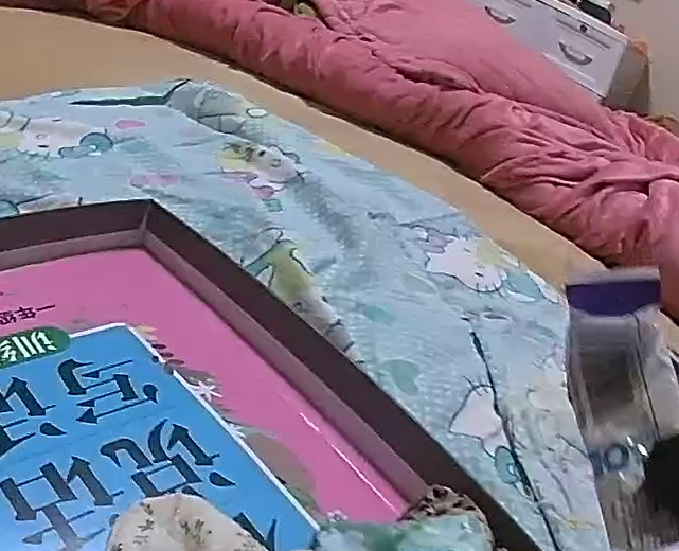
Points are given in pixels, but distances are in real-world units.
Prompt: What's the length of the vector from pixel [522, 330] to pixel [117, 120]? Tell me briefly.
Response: roughly 37.3 cm

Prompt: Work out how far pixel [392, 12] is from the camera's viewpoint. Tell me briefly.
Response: Looks like 96.2 cm.

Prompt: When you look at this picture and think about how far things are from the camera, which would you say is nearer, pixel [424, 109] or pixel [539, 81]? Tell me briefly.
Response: Closer: pixel [424, 109]

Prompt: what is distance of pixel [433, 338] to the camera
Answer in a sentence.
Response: The depth is 38.0 cm.

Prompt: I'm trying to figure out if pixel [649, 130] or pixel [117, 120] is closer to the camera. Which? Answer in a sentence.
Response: It looks like pixel [117, 120] is nearer.

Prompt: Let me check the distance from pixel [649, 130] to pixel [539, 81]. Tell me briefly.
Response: 38.7 cm or so.

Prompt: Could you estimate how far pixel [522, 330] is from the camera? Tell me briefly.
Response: 43.2 cm from the camera.

